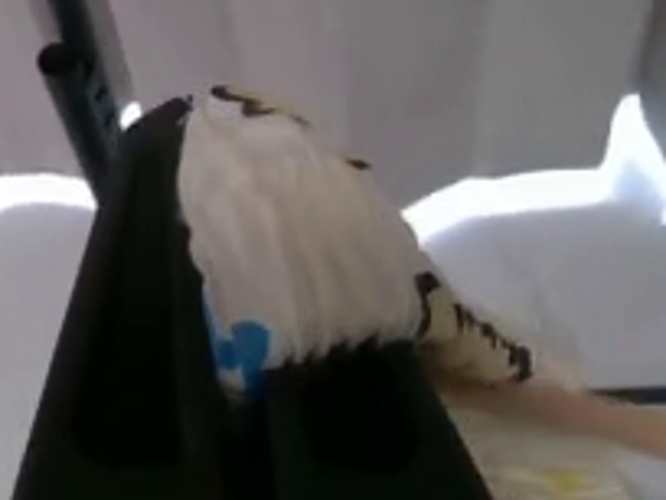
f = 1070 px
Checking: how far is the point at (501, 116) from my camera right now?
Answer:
49.7 in
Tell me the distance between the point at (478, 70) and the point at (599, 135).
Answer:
7.8 in
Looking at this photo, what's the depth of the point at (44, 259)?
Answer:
52.3 in
